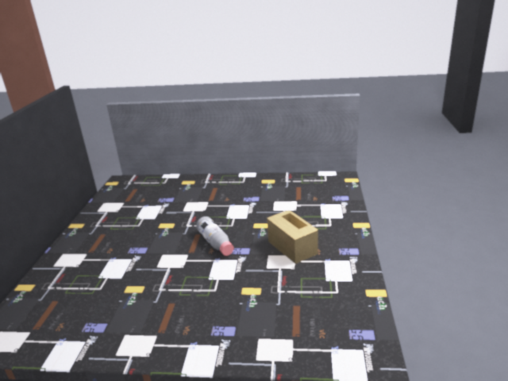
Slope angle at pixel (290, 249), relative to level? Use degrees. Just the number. 90
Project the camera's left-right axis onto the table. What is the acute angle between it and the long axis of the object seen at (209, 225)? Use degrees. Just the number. 60
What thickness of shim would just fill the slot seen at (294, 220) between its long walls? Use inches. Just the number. 1.1
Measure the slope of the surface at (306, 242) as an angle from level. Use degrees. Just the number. 90
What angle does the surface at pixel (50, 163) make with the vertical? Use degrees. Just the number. 0
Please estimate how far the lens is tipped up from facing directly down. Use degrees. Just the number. 62
